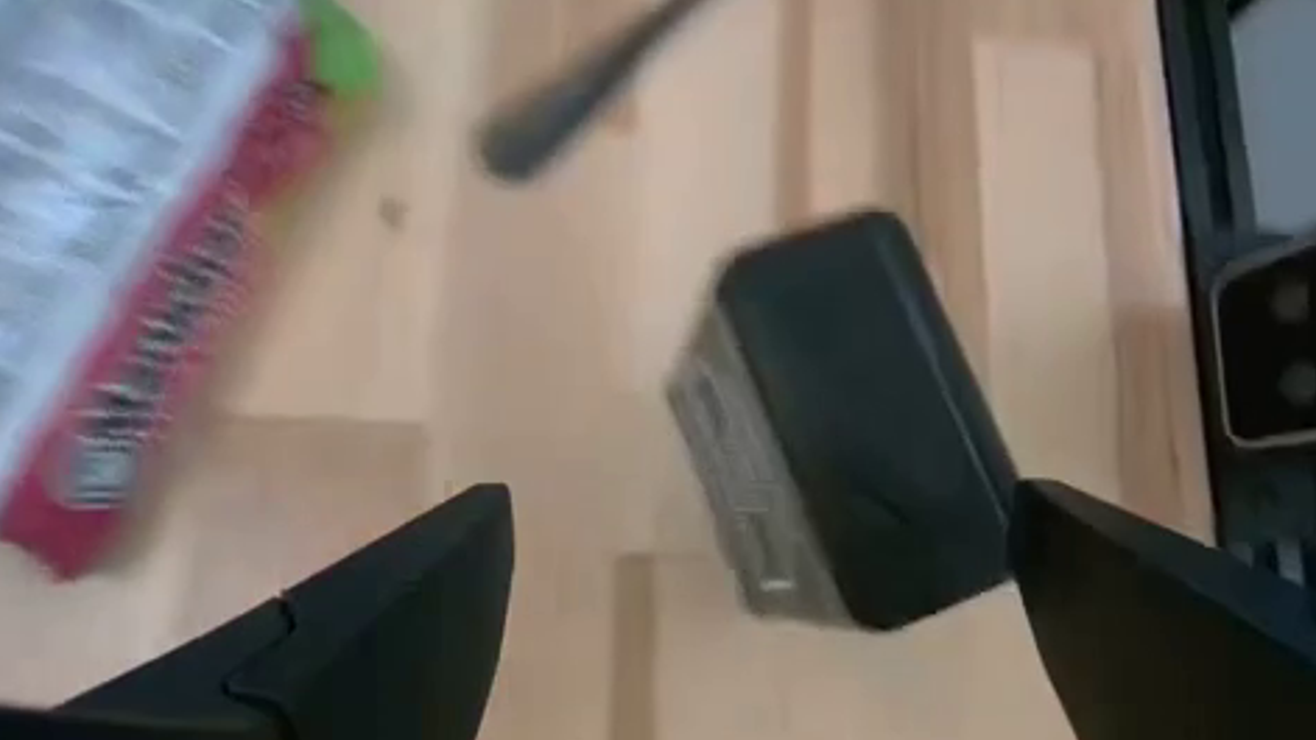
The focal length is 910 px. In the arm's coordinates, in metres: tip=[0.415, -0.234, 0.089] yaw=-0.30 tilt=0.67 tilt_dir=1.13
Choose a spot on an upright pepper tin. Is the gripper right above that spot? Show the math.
Upright pepper tin: at (845, 423)
Where the gripper would land: (698, 586)
Error right in the picture ≈ 0.011 m
Error up in the picture ≈ 0.015 m
Picture right, in the arm's axes = (cos(yaw), sin(yaw)) = (cos(-0.30), sin(-0.30)) = (0.955, -0.296)
Picture up, in the arm's axes = (-sin(yaw), cos(yaw)) = (0.296, 0.955)
Move = error right × picture right + error up × picture up = 0.011 × (0.955, -0.296) + 0.015 × (0.296, 0.955) = (0.015, 0.011) m
Goal = tip + move = (0.415, -0.234) + (0.015, 0.011) = (0.430, -0.223) m
Length of the move = √(0.015² + 0.011²) = 0.019 m
Lined up (within 0.02 m)? 0.019 < 0.02, so yes
